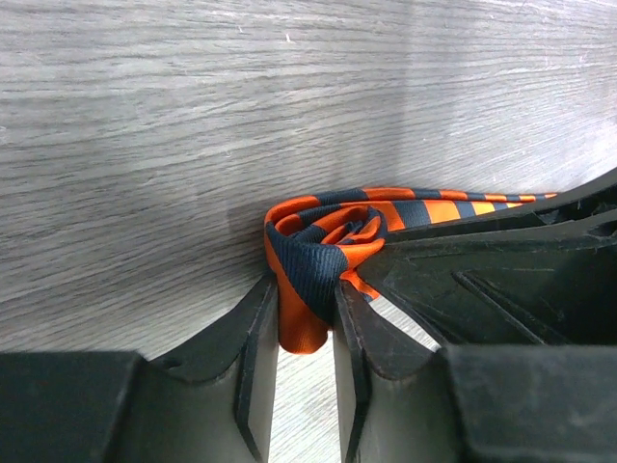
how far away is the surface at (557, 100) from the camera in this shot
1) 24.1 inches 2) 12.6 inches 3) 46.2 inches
2) 12.6 inches
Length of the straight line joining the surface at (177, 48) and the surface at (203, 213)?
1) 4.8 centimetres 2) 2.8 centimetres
1) 4.8 centimetres
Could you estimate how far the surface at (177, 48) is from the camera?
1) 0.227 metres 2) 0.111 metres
2) 0.111 metres
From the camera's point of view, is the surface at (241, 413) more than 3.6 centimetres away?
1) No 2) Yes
2) Yes
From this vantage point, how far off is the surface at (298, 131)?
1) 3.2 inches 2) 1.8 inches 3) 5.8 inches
3) 5.8 inches
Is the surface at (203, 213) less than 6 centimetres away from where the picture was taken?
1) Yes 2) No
2) No
